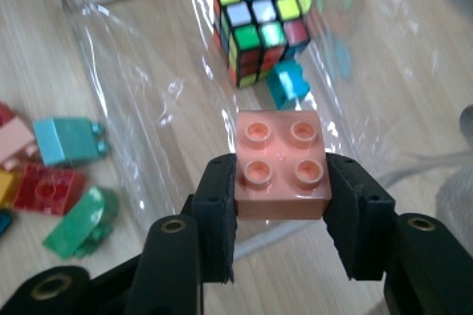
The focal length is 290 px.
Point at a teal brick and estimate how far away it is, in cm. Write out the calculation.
Location: (288, 81)
Endpoints: (277, 64), (296, 100)
Apparent size = √((296 - 277)² + (100 - 64)²) = 41 px
Physical size ≈ 3.3 cm
Depth = focal length · physical size / apparent size = 290 · 3.3 / 41 = 23.3 cm
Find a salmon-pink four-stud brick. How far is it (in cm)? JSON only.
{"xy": [280, 163], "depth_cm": 9.9}
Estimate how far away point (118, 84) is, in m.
0.236
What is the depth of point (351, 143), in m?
0.263
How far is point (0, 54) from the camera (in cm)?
22.5
